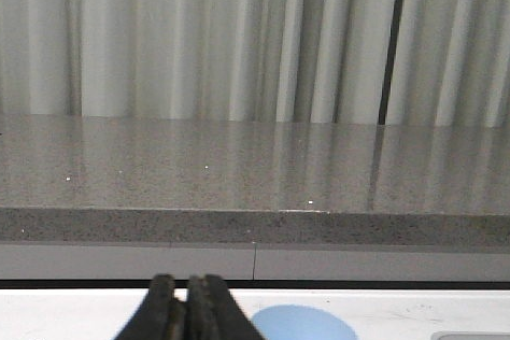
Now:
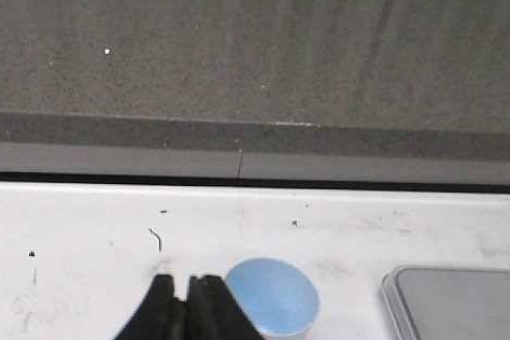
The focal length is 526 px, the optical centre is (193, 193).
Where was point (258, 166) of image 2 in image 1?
[273, 262]
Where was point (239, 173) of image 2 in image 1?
[254, 274]
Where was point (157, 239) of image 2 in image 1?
hidden
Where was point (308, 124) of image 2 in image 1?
[318, 211]
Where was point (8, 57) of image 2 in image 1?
[27, 176]
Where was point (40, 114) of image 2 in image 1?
[55, 209]
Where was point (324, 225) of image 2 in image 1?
[350, 315]
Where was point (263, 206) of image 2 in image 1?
[282, 301]
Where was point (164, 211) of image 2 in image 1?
hidden
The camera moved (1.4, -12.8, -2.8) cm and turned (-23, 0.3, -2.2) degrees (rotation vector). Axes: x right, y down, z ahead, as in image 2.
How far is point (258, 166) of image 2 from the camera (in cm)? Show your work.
Same point in image 1: (273, 262)
Lens distortion: small
Corrected for the turn = (273, 262) rotated by (23, -0.3, 2.2) degrees = (274, 50)
Shift in y = 50 - 166 = -116 px
Pixels from centre = 50 - 193 = -143 px
Depth = (focal length * move down - pixels from centre * move ahead) / shift = (526 * (-12.8) - (-143) * (-2.8)) / (-116) = (-6732.8 - 400.4) / (-116) = -7133.2 / (-116) = 61.5 cm
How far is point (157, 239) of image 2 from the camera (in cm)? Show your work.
Same point in image 1: hidden, so can't triangulate
Depth by eye ~ 55.4 cm
